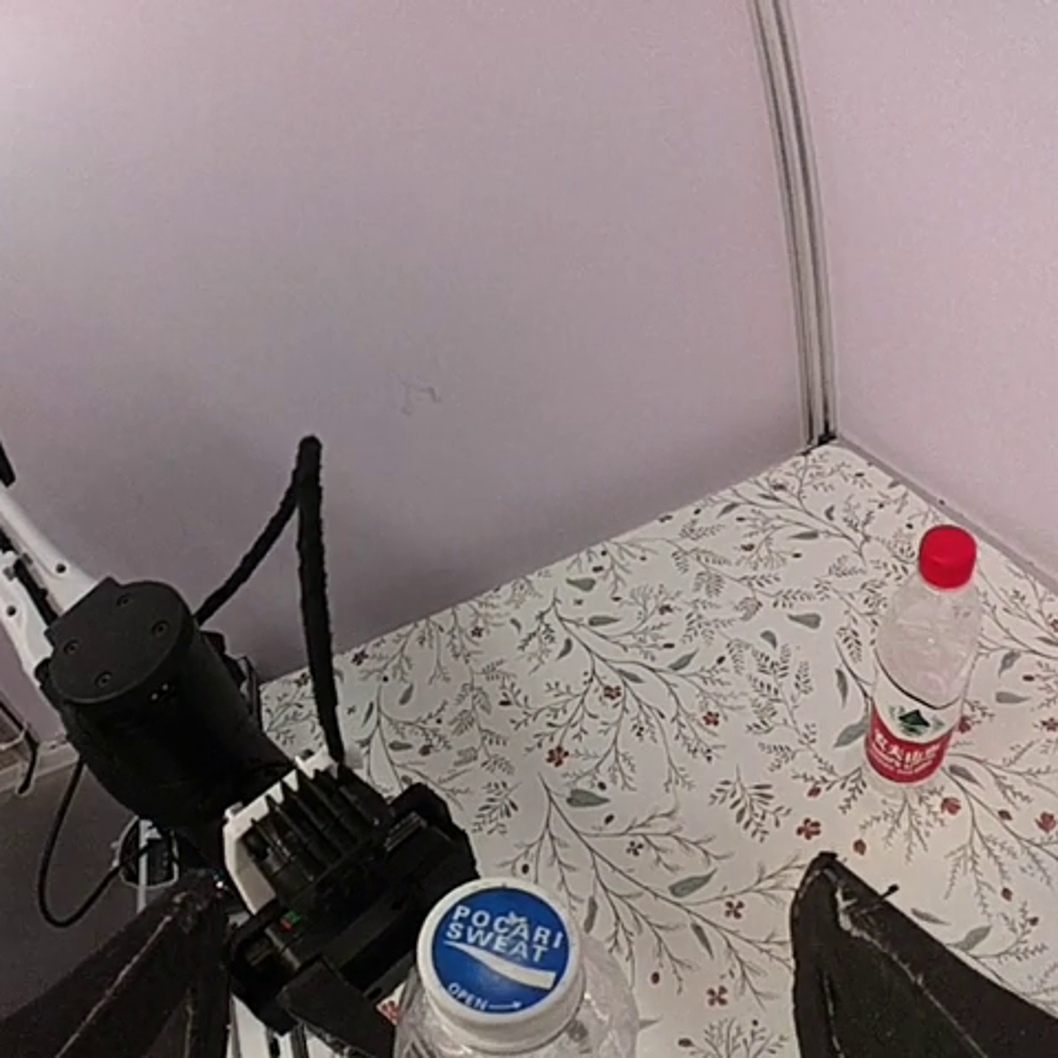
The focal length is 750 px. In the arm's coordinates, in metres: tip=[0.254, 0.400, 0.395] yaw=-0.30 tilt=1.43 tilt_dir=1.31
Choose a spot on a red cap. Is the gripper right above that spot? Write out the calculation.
Red cap: pixel (948, 549)
Spot straight below the gripper: (559, 989)
Offset right in the picture ≈ 0.193 m
Offset up in the picture ≈ 0.224 m
Picture right, in the arm's axes = (cos(yaw), sin(yaw)) = (cos(-0.30), sin(-0.30)) = (0.955, -0.296)
Picture up, in the arm's axes = (-sin(yaw), cos(yaw)) = (0.296, 0.955)
Move = offset right × picture right + offset up × picture up = 0.193 × (0.955, -0.296) + 0.224 × (0.296, 0.955) = (0.251, 0.157) m
Target = tip + move = (0.254, 0.400) + (0.251, 0.157) = (0.505, 0.557) m
Distance to move = √(0.251² + 0.157²) = 0.296 m
Lined up (within 0.02 m)? 0.296 ≥ 0.02, so no
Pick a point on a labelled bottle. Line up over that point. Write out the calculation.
Labelled bottle: pixel (929, 629)
Spot straight below the gripper: (559, 989)
Offset right in the picture ≈ 0.184 m
Offset up in the picture ≈ 0.220 m
Picture right, in the arm's axes = (cos(yaw), sin(yaw)) = (cos(-0.30), sin(-0.30)) = (0.955, -0.296)
Picture up, in the arm's axes = (-sin(yaw), cos(yaw)) = (0.296, 0.955)
Move = offset right × picture right + offset up × picture up = 0.184 × (0.955, -0.296) + 0.220 × (0.296, 0.955) = (0.241, 0.156) m
Target = tip + move = (0.254, 0.400) + (0.241, 0.156) = (0.495, 0.556) m
Distance to move = √(0.241² + 0.156²) = 0.287 m
Lined up before the move (within 0.02 m)? 0.287 ≥ 0.02, so no
